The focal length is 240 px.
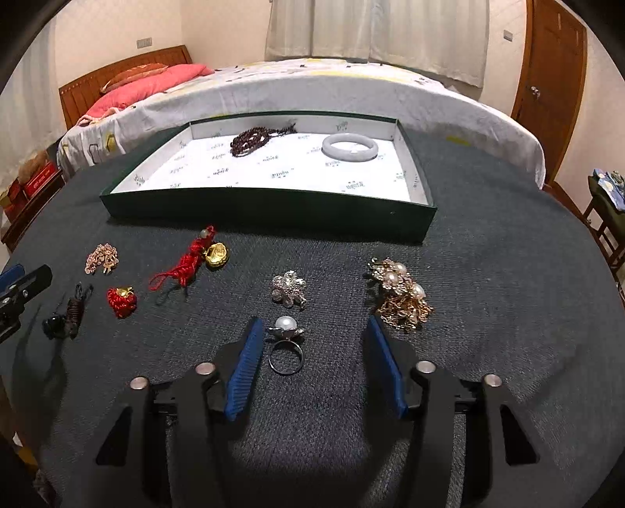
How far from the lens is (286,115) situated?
288 millimetres

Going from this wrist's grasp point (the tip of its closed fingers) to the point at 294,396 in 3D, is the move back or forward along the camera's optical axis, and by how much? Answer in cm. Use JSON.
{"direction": "back", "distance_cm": 2.6}

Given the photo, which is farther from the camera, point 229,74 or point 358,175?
point 229,74

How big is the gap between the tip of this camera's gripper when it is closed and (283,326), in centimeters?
2.3

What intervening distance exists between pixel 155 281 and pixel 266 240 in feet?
0.29

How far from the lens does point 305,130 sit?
0.30 meters

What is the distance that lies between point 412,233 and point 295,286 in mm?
91

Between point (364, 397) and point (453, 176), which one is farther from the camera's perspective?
point (453, 176)

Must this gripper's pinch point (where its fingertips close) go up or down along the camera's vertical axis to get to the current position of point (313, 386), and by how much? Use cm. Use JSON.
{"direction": "down", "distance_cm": 2.5}

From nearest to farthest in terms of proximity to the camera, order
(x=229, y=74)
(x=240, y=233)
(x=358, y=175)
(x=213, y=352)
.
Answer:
1. (x=213, y=352)
2. (x=240, y=233)
3. (x=358, y=175)
4. (x=229, y=74)

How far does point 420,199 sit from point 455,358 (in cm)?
12.2

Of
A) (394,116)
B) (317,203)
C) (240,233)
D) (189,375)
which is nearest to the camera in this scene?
(189,375)

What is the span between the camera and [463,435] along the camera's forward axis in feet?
0.27

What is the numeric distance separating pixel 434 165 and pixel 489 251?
0.14m

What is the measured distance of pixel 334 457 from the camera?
83 mm

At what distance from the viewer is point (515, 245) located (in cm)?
16.5

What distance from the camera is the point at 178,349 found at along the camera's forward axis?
11.7cm

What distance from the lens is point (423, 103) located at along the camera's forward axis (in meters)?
0.38

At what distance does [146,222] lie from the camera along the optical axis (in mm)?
189

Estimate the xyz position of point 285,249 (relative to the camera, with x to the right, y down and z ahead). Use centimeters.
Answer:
(-2.1, -0.8, 16.4)

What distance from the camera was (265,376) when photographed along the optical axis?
11.0 centimetres

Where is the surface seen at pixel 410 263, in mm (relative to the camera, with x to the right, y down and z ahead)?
(64, 1, 154)

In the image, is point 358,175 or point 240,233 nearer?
point 240,233

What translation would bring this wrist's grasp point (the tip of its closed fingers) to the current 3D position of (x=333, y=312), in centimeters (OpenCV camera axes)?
(0.9, -0.8, 0.5)

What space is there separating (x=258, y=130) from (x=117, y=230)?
0.23 meters

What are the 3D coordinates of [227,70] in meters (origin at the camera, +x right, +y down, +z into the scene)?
(-0.568, -1.239, 1.100)

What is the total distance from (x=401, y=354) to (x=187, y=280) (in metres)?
0.14
